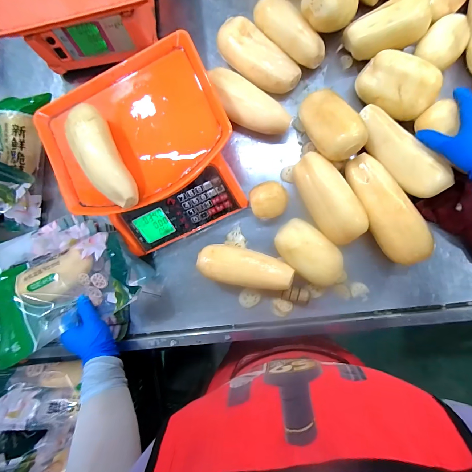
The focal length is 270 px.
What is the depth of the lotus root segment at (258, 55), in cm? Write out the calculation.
Edges: (221, 25), (291, 90)
Real span ≈ 17.7 cm
Apparent span = √((291 − 221)² + (90 − 25)²) = 96 px
Depth = focal length × real span ÷ apparent span = 270 × 17.7 ÷ 96 = 49.8 cm
